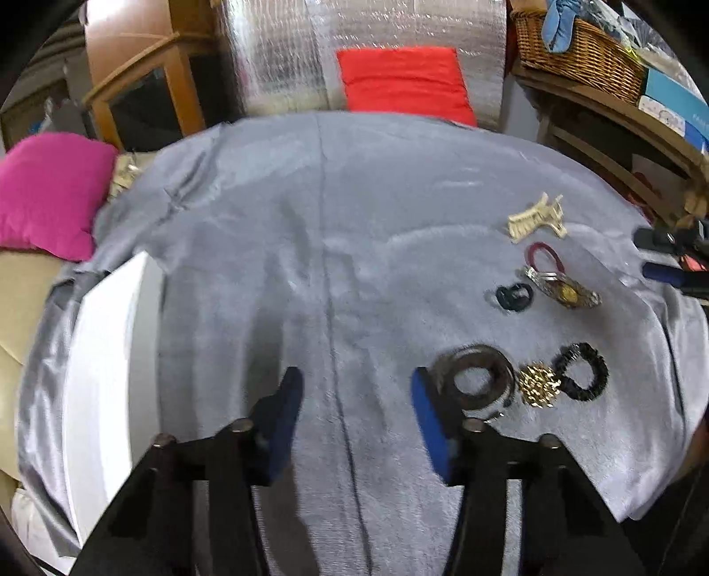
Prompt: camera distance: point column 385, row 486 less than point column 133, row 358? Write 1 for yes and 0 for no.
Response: 1

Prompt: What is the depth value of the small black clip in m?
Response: 0.212 m

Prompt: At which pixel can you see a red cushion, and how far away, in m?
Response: column 403, row 84, 0.607 m

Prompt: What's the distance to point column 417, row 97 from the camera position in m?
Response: 0.609 m

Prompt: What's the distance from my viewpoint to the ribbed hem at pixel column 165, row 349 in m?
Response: no ribbed hem visible

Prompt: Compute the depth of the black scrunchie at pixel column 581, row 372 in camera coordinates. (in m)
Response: 0.164 m

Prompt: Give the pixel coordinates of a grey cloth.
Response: column 355, row 222

